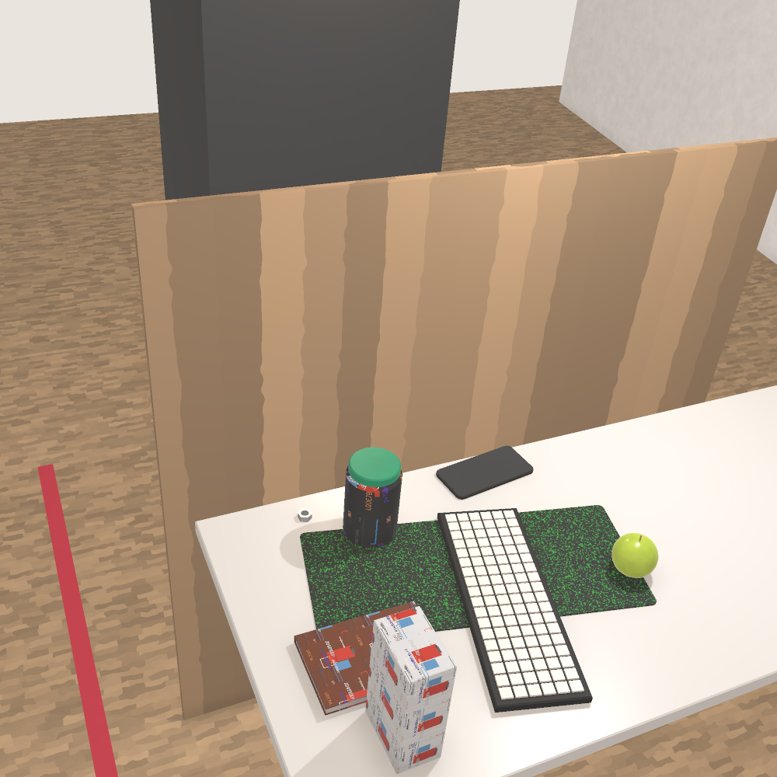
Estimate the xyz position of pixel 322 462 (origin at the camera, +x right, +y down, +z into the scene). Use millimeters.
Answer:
(-129, 145, 1772)

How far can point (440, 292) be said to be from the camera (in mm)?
1652

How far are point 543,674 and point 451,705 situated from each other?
0.130 m

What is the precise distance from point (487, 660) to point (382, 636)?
0.788 feet

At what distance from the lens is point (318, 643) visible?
1205 mm

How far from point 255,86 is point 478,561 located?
4.411ft

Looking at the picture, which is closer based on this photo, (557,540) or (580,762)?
(557,540)

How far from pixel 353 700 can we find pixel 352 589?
0.193m

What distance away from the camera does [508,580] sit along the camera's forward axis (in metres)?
1.321

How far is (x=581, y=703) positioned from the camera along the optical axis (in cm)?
117.4

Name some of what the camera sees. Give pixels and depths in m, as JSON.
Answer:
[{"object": "nut", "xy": [304, 513], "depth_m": 1.423}, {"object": "jar", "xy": [372, 497], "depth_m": 1.308}]

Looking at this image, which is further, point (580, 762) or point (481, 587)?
point (580, 762)

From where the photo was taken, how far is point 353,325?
1612 millimetres

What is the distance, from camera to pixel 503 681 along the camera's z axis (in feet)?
3.859

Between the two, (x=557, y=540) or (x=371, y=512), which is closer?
(x=371, y=512)

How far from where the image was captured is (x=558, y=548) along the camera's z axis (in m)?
1.401

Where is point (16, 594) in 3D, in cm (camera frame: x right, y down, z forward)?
(-94.8, 52.4, 230.8)

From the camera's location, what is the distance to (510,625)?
4.112ft
